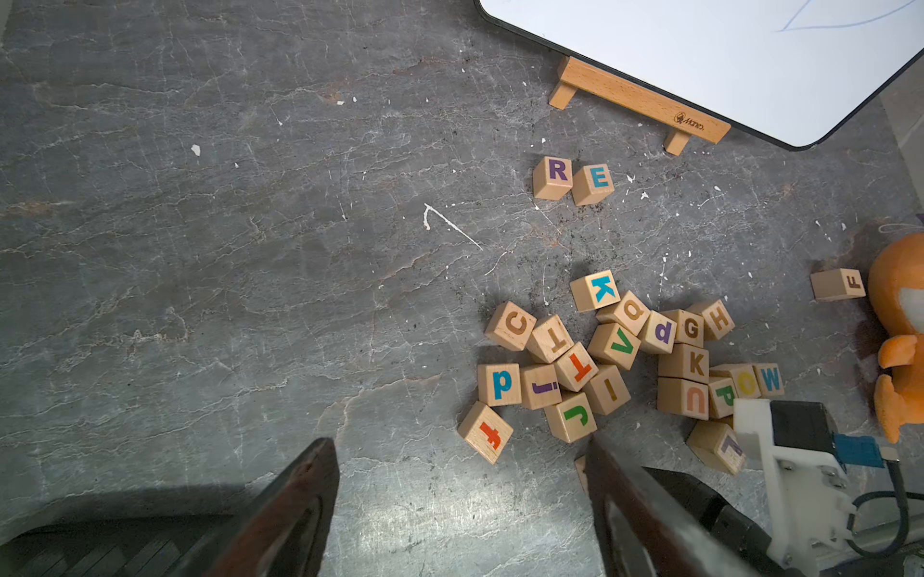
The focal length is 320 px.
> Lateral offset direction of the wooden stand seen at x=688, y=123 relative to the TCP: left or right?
right
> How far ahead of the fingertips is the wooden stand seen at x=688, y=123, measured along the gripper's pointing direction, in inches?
12.4 inches
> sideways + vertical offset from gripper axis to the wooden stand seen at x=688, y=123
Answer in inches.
right 9.6 inches and up 2.7 inches
